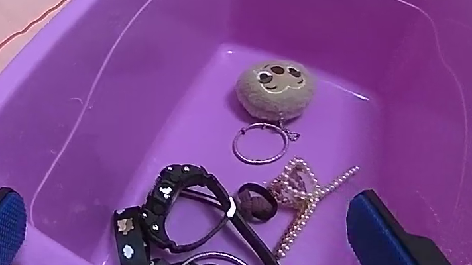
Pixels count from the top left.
> If the round plush charm located at (277, 88) and the black patterned headband located at (132, 246) are sorted by x with reverse=True, which ends up last, the round plush charm located at (277, 88) or the black patterned headband located at (132, 246)?
the black patterned headband
> Suppose an object were set at the exact midpoint of the black patterned headband located at (132, 246) and the round plush charm located at (277, 88). Would it show up left of the black patterned headband located at (132, 246) in the image?
no
